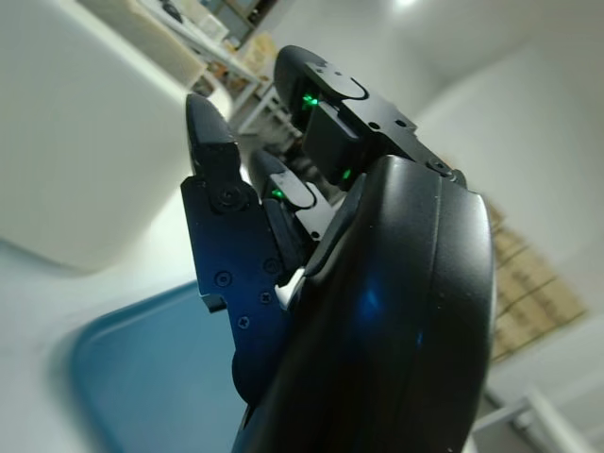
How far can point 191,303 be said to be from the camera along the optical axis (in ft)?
0.897

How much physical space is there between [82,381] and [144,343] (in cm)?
4.8

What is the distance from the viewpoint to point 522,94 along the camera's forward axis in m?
2.989

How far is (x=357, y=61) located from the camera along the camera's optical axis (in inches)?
172.76

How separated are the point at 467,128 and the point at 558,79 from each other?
0.948 m

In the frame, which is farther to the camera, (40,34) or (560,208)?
(560,208)

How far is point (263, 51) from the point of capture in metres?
1.872

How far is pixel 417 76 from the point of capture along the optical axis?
4.129m

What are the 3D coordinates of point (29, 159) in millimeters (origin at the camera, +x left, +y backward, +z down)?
(153, -163, -36)

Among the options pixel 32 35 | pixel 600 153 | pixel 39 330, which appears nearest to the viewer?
pixel 32 35

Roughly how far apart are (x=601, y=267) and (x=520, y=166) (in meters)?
1.386

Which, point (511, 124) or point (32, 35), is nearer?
point (32, 35)

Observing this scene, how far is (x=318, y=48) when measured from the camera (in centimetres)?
456.0

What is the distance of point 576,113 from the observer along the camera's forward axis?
2.833m

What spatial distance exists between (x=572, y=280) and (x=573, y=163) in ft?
4.198

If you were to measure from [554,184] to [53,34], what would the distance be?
4139 mm

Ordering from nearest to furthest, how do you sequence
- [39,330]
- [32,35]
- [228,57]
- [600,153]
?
[32,35], [39,330], [228,57], [600,153]

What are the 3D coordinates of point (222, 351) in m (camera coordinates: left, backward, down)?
(0.064, -0.261, 0.120)

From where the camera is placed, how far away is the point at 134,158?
173mm

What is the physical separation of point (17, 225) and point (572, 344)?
423.0cm

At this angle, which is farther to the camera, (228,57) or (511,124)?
(511,124)

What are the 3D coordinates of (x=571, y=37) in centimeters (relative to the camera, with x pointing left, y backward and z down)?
(-258.6, -249.2, -170.7)

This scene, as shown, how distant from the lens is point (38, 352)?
17.1 cm
